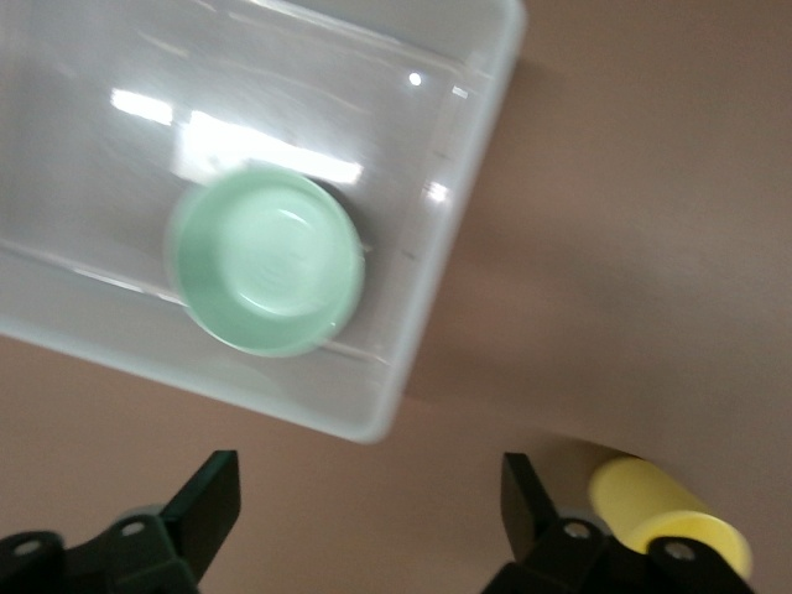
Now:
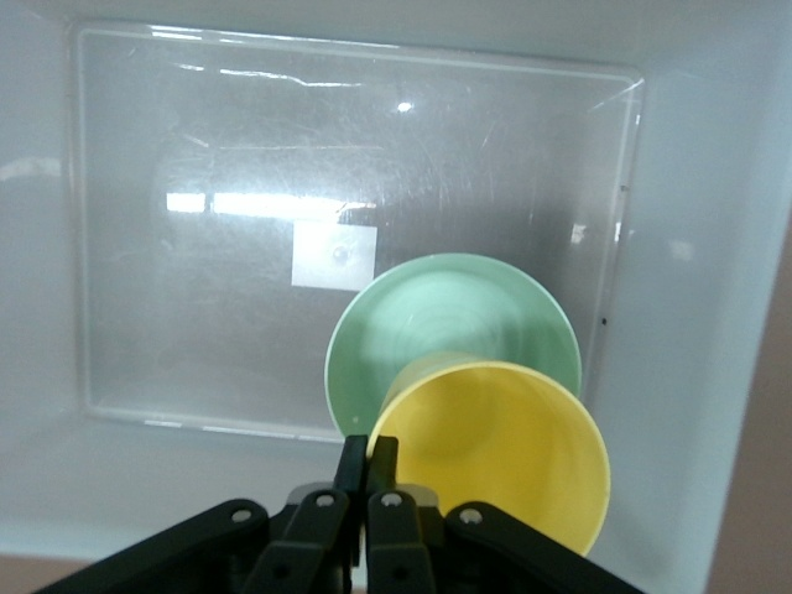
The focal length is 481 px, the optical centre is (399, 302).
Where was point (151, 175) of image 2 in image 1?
[73, 59]
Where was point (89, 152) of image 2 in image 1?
[22, 26]
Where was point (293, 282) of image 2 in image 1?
[173, 172]
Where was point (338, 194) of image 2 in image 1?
[223, 113]
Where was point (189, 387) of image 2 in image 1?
[80, 239]
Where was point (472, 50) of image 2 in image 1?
[341, 18]
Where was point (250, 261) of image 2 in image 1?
[143, 148]
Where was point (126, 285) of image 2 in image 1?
[40, 144]
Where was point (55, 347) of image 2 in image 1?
out of view
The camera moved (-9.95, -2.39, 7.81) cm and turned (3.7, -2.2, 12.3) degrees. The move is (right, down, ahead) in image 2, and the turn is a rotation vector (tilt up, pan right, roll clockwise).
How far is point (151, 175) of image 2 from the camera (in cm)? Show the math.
Match in image 1: (73, 59)
Lens distortion: small
Without the rotation = (73, 59) rotated by (-3.7, 2.2, -12.3) degrees = (68, 171)
Shift in x = 68 - 151 = -83 px
Pixels from centre = 68 - 399 = -331 px
Depth = (focal length * move right - pixels from centre * move ahead) / shift = (481 * (-9.95) - (-331) * 7.81) / (-83) = (-4785.95 - (-2585.11)) / (-83) = -2200.84 / (-83) = 26.5 cm
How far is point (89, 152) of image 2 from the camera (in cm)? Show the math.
Match in image 1: (22, 26)
Lens distortion: small
Without the rotation = (22, 26) rotated by (-3.7, 2.2, -12.3) degrees = (17, 152)
Shift in x = 17 - 89 = -72 px
Pixels from centre = 17 - 399 = -382 px
Depth = (focal length * move right - pixels from centre * move ahead) / shift = (481 * (-9.95) - (-382) * 7.81) / (-72) = (-4785.95 - (-2983.42)) / (-72) = -1802.53 / (-72) = 25.0 cm
